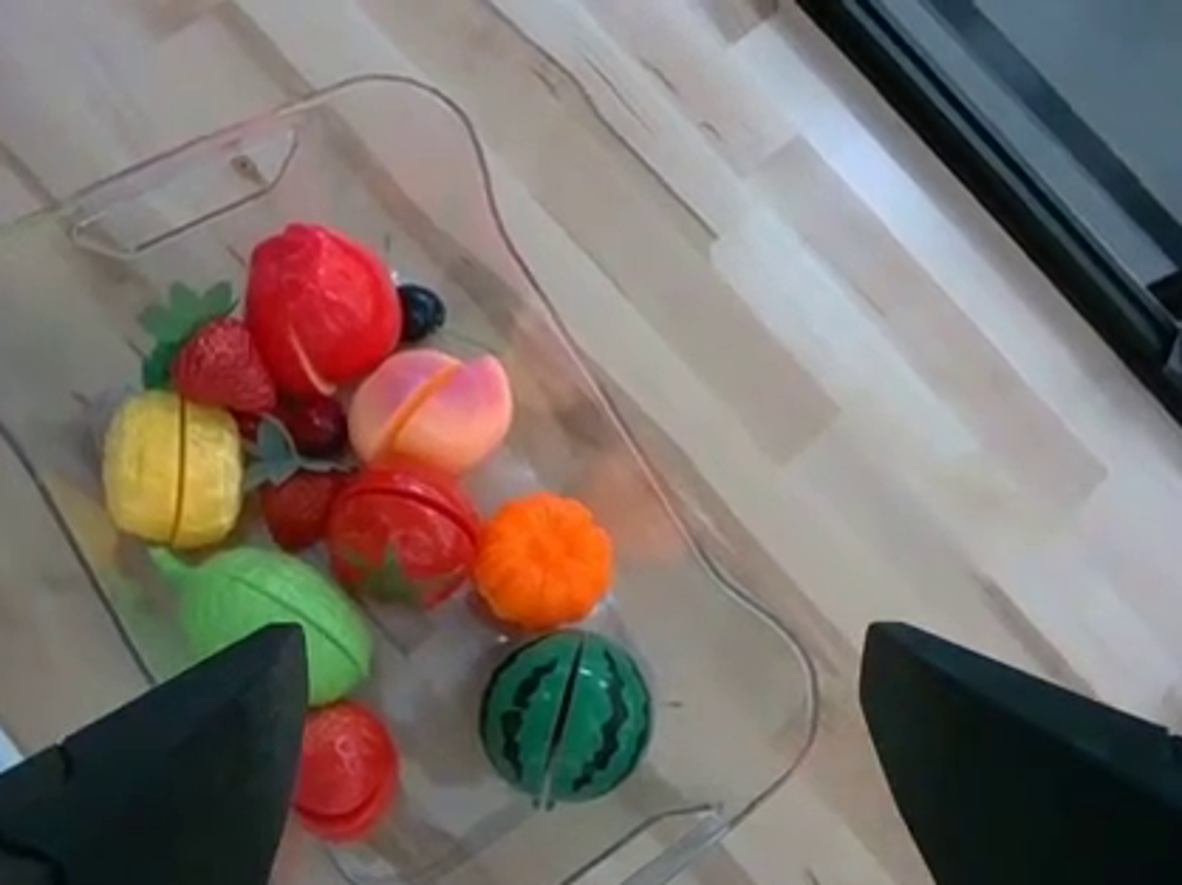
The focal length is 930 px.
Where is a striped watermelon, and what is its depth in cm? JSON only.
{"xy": [564, 716], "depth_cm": 30.4}
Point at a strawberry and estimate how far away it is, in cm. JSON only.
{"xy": [205, 363], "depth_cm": 31.4}
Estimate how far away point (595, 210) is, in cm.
41.6
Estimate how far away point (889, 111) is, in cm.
46.0
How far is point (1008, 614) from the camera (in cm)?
41.6
